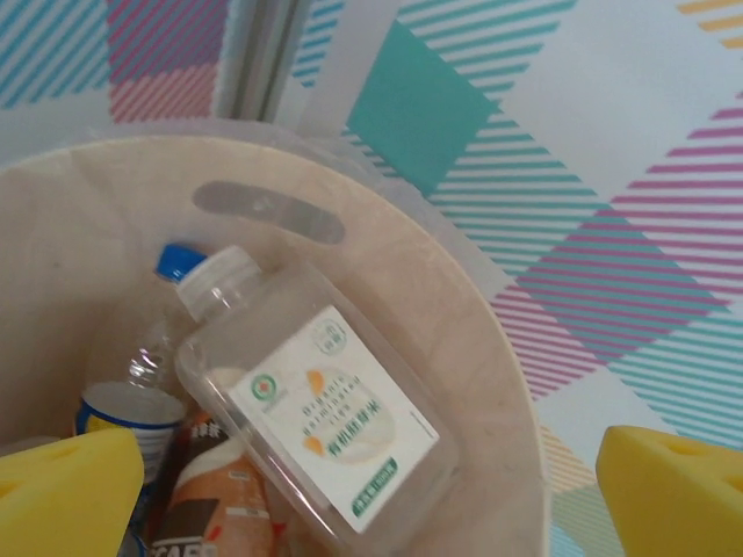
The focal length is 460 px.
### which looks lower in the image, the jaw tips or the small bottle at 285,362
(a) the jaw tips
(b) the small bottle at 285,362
(a)

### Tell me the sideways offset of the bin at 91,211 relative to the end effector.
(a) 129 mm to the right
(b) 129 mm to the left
(b)

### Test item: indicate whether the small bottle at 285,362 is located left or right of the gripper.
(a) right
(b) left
(b)

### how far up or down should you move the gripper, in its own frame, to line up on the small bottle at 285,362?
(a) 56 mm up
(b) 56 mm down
(b)

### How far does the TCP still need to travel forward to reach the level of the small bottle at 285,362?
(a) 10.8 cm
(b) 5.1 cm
(a)

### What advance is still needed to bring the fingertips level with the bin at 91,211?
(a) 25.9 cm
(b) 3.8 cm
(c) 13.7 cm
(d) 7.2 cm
(c)

